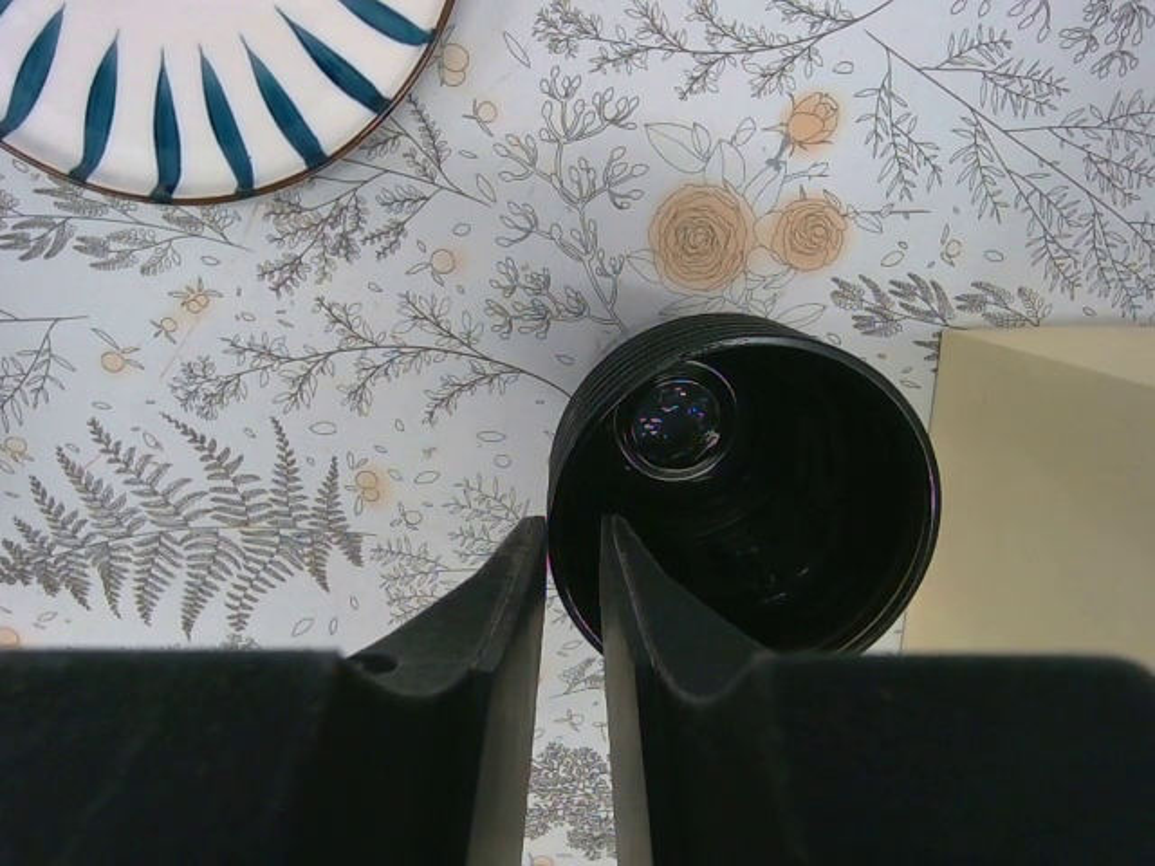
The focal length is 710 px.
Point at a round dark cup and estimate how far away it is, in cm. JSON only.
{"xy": [771, 469], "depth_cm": 22.9}
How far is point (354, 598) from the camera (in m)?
0.305
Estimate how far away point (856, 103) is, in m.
0.253
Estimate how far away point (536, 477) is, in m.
0.291
